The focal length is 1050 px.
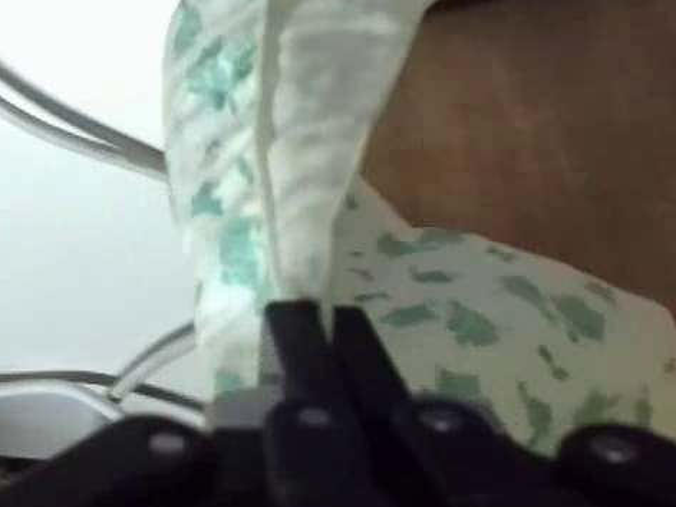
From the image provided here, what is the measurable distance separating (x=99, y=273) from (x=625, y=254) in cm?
28.7

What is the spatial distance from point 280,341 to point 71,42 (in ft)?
1.17

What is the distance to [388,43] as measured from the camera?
7.33 inches

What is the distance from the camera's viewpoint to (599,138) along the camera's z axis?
1.208ft

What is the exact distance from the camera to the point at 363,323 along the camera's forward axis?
162mm

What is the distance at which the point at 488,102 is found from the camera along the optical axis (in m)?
0.39

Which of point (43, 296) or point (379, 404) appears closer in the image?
point (379, 404)

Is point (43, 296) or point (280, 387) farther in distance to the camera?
point (43, 296)

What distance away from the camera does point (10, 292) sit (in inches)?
21.42

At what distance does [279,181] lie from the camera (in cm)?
17.7

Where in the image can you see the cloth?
(484, 323)

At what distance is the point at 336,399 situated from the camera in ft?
0.45

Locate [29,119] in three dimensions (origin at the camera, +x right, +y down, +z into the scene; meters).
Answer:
(-0.146, -0.064, 0.485)

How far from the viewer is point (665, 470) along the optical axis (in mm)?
125

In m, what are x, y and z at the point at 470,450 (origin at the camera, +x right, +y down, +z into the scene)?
(0.015, 0.023, 0.126)

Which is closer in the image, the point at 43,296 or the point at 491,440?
the point at 491,440

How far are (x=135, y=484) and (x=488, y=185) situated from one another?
0.27m

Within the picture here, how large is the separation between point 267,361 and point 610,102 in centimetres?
24.9
